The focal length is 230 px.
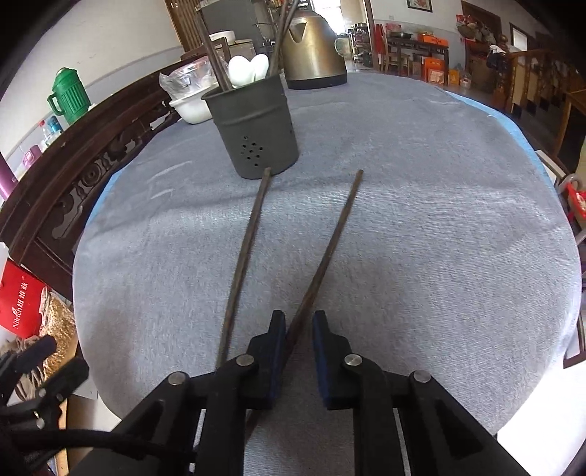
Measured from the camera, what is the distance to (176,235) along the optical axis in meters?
0.197

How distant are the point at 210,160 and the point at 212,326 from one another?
0.768 ft

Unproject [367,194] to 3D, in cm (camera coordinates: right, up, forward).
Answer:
(5.9, 5.2, 17.6)

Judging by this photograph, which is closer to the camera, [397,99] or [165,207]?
[165,207]

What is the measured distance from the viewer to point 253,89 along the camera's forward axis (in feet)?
0.467

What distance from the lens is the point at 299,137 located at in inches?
10.08

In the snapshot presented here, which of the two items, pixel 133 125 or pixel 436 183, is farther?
pixel 133 125

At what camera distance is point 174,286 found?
163 millimetres

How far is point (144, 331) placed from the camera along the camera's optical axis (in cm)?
14.4

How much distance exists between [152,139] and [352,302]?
63.7 centimetres

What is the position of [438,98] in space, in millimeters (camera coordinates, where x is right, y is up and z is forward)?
(290, 328, 306)

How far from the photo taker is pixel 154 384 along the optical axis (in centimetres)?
11.9

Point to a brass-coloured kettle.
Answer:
(311, 48)

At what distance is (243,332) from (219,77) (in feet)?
0.794

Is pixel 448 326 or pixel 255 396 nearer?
pixel 255 396

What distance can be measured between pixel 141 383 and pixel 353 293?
0.557 ft

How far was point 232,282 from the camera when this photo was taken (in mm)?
155

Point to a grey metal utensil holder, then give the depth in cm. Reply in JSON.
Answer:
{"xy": [256, 125], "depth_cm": 17.0}

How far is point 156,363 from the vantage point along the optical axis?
128 mm
